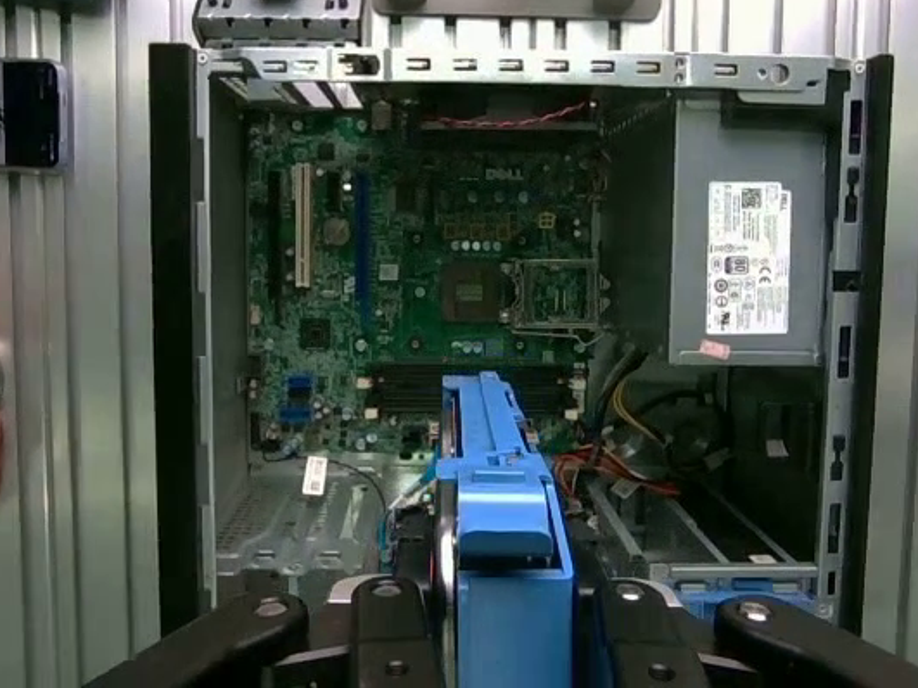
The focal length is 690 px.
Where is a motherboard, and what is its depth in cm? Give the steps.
Location: (424, 251)
Endpoints: (250, 282), (602, 278)
Apparent size = √((602 − 250)² + (282 − 278)²) = 352 px
Physical size ≈ 24.6 cm
Depth = focal length × physical size / apparent size = 690 × 24.6 / 352 = 48.2 cm
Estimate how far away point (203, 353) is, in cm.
33.8
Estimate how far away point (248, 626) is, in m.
0.100
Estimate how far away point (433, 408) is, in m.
0.488
